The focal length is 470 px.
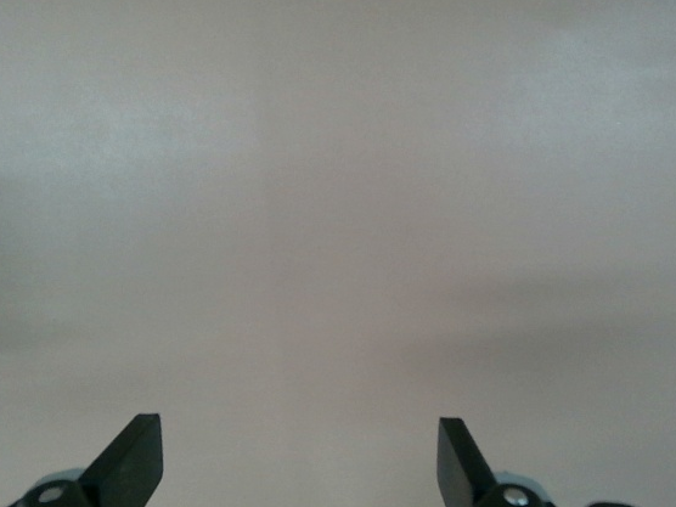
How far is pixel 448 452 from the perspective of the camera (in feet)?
0.44

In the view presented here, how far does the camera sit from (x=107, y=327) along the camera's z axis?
57.8cm

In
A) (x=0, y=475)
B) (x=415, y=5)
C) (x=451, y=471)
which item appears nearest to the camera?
(x=451, y=471)

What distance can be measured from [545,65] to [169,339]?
1.835 ft

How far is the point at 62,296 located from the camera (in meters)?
0.57

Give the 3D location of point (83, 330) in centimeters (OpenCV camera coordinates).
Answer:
(-31.6, 9.5, 57.7)

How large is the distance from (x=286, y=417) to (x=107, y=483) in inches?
20.00

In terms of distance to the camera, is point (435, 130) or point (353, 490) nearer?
point (435, 130)

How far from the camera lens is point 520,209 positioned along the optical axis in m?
0.57

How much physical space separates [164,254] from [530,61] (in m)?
0.49

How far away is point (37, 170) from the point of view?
55.3 cm

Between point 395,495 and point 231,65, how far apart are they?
0.58 meters

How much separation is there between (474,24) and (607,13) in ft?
0.51

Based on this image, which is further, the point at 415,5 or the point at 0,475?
the point at 0,475

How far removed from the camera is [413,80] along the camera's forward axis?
0.55m

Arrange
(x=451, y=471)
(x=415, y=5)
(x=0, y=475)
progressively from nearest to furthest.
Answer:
1. (x=451, y=471)
2. (x=415, y=5)
3. (x=0, y=475)

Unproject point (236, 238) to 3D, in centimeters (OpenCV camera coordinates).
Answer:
(-12.2, -1.7, 56.8)

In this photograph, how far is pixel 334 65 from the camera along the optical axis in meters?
0.55

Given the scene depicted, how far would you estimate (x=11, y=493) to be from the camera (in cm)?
59.9

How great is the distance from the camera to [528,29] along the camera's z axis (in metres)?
0.54

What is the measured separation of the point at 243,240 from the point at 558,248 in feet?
1.26

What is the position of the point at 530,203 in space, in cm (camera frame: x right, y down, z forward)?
(23.3, -6.0, 56.9)

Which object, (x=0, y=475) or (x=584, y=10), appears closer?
(x=584, y=10)
